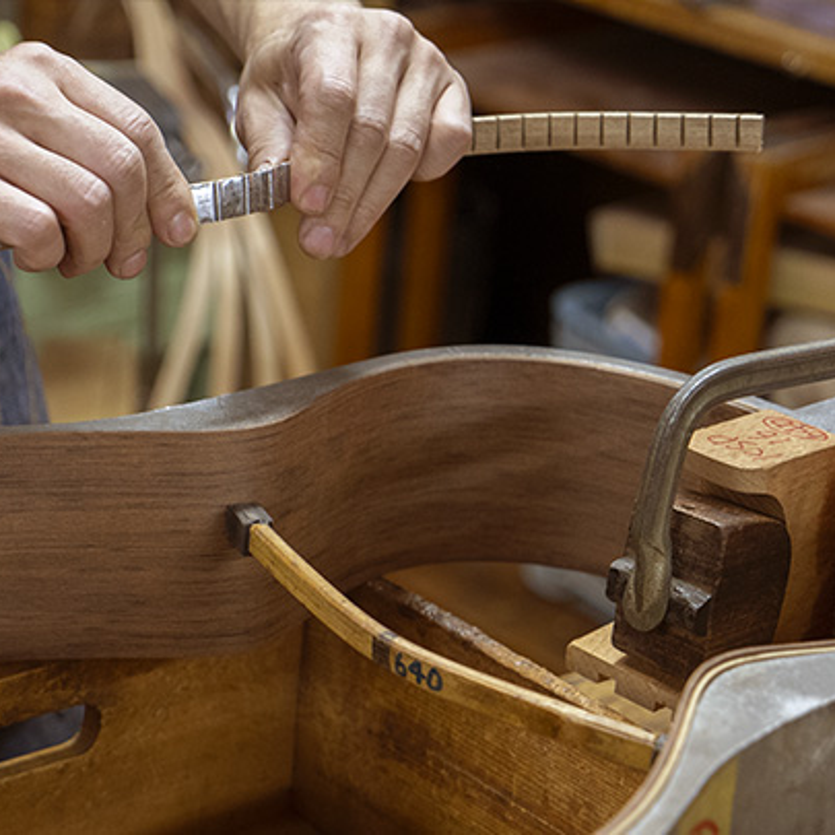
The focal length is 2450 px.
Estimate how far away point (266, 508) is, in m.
1.10
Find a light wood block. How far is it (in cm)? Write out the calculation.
Position in the image: (786, 493)
Opposite edges: (747, 415), (831, 629)
Size in pixels = √((831 − 747)² + (629 − 415)²) = 230 px
Physical size ≈ 10.0 cm
Depth = focal length × physical size / size in pixels = 2450 × 10.0 / 230 = 106.5 cm
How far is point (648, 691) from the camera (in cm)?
105.6
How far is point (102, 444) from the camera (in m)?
1.06
